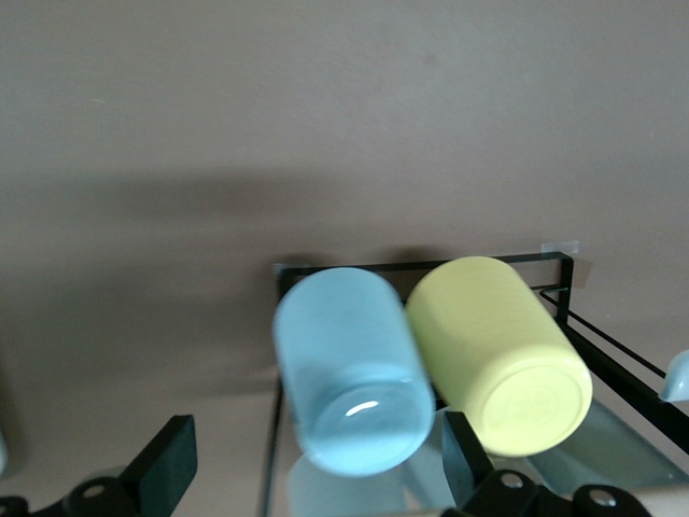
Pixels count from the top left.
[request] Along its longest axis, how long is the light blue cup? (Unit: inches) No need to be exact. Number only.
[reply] 4
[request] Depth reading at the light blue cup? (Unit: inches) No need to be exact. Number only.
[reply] 7
